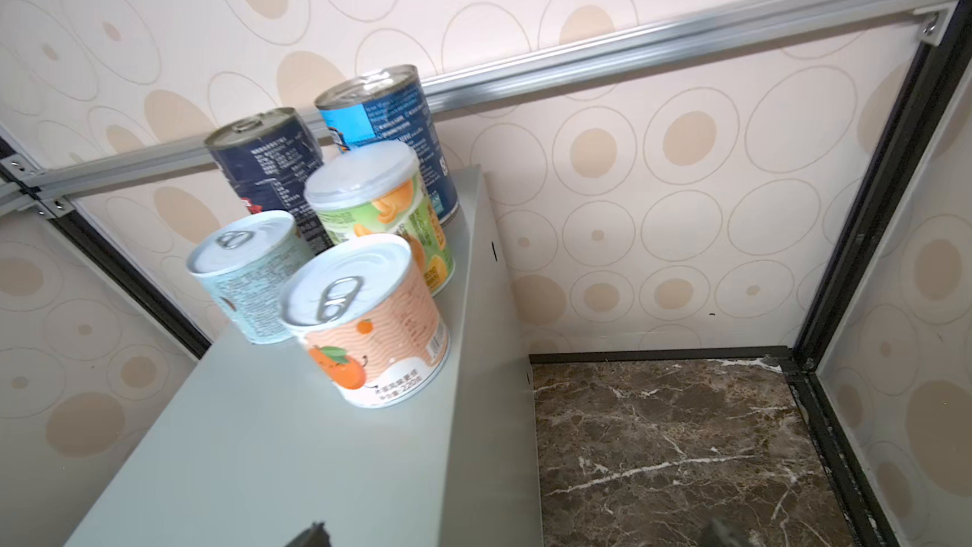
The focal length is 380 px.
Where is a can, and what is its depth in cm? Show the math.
Location: (266, 151)
Opposite edges: (245, 205), (321, 157)
Apparent size = sqrt((321 - 245)**2 + (205 - 157)**2) = 90 px
Physical size ~ 7.2 cm
Depth = focal length * physical size / apparent size = 380 * 7.2 / 90 = 30.4 cm
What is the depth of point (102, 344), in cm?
70.2
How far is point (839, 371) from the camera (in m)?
0.555
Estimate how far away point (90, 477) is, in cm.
67.7
